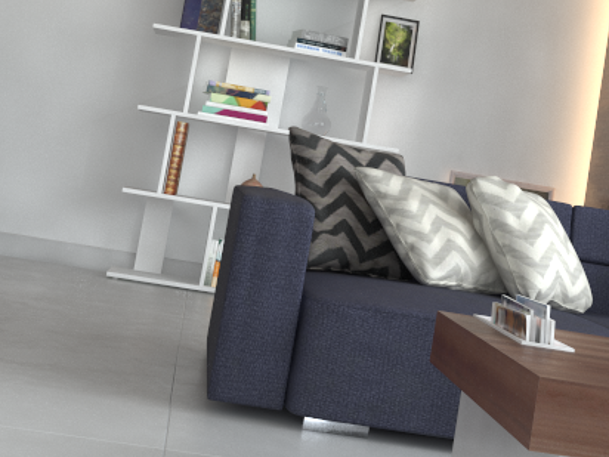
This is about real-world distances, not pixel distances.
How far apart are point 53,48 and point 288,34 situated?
1064mm

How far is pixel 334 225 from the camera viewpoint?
364cm

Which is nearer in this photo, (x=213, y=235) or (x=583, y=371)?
(x=583, y=371)

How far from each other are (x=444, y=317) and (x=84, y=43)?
3744mm

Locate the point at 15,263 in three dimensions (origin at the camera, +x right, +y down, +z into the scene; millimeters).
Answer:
(-1213, 139, 5655)

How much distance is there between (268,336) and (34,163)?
316cm

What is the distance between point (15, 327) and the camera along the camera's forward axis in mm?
3873

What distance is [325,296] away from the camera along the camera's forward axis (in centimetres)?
305

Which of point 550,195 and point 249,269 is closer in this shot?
point 249,269

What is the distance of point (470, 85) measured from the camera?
6066mm

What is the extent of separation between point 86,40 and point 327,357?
130 inches

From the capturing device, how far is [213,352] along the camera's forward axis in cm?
311

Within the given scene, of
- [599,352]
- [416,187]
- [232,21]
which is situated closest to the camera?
[599,352]

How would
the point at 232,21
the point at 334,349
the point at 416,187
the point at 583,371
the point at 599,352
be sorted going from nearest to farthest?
the point at 583,371 → the point at 599,352 → the point at 334,349 → the point at 416,187 → the point at 232,21

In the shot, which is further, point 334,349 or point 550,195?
point 550,195

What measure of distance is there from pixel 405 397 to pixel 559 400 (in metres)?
1.19

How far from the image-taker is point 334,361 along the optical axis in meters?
3.00

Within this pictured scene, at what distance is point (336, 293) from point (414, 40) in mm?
3132

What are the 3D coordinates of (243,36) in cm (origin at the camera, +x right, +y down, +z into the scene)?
(-27, -85, 576)

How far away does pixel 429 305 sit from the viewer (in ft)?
10.1

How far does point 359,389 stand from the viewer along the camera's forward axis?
3.00m

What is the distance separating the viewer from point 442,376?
302cm

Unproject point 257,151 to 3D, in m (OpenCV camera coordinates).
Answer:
(-0.21, -0.35, 5.97)
